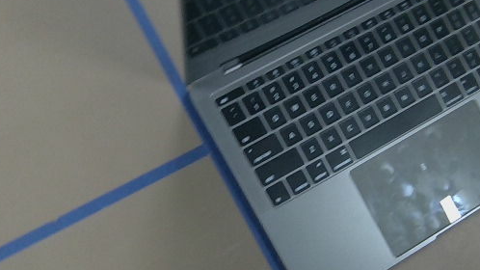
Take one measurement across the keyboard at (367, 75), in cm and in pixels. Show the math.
Actual span ≈ 10.1 cm
Edges: (344, 30), (399, 135)
Span in the image = √((399 − 344)² + (135 − 30)²) = 119 px
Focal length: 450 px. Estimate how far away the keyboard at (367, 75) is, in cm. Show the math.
Distance = focal length × actual span ÷ span in the image = 450 × 10.1 ÷ 119 = 38.2 cm
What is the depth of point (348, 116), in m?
0.378
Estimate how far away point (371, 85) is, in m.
0.384
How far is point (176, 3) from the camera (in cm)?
36.2
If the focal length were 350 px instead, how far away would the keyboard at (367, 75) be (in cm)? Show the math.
Distance = focal length × actual span ÷ span in the image = 350 × 10.1 ÷ 119 = 29.7 cm
